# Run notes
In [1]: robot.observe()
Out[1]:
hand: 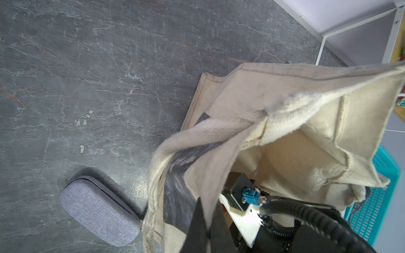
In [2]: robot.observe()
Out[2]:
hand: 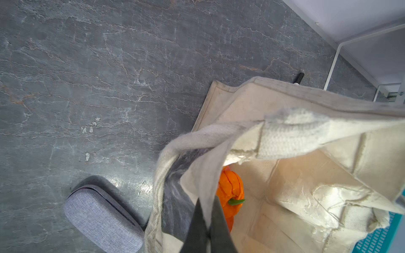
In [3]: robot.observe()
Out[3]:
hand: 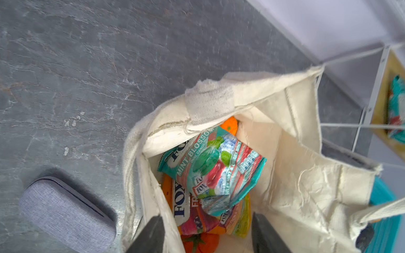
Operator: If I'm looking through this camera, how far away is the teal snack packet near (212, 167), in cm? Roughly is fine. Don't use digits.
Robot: twenty-seven centimetres
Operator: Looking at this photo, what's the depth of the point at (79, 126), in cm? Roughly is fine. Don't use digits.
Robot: thirty-two centimetres
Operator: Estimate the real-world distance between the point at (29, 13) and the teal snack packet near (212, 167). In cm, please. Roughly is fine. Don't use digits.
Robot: thirty-eight centimetres
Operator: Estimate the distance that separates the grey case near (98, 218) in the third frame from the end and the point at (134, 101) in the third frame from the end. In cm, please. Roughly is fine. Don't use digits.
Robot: twenty-two centimetres
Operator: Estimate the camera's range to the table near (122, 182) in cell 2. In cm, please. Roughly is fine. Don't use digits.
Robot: twenty-nine centimetres
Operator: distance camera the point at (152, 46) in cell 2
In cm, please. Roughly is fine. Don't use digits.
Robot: twenty-eight centimetres
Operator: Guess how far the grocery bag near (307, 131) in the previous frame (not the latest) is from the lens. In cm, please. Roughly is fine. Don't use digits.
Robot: eight centimetres
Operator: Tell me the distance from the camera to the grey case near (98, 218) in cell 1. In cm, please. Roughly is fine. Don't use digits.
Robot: twenty-seven centimetres
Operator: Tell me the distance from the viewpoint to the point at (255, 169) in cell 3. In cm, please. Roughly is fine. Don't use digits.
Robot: twenty-seven centimetres
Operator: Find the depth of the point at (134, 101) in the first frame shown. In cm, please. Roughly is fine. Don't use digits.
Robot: thirty centimetres
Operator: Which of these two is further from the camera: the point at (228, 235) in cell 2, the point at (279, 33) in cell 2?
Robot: the point at (279, 33) in cell 2
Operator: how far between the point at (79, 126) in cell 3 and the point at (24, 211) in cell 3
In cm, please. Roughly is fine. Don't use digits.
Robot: fourteen centimetres
